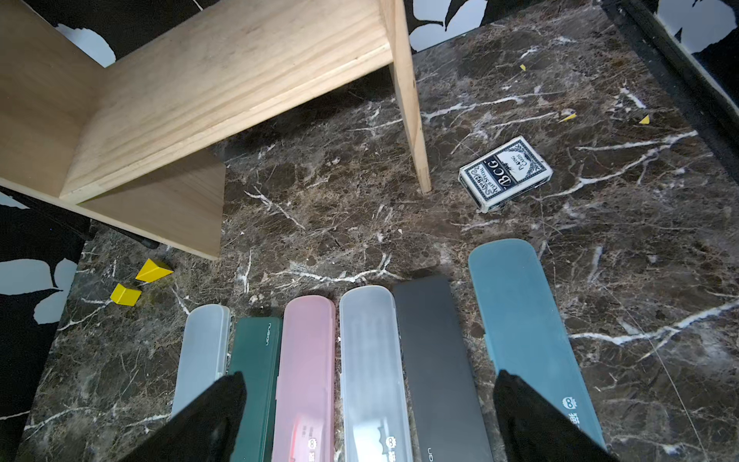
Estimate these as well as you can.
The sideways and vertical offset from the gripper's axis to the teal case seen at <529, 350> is 17 centimeters to the right and 13 centimeters down.
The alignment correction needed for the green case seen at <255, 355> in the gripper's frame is 15 centimeters to the left and 21 centimeters down.
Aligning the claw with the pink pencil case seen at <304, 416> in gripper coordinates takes 8 centimeters to the left and 24 centimeters down.
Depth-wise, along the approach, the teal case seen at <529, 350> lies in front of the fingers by 13 centimeters.
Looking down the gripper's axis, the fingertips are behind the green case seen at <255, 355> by 19 centimeters.
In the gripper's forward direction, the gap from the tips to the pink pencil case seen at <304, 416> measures 13 centimeters.
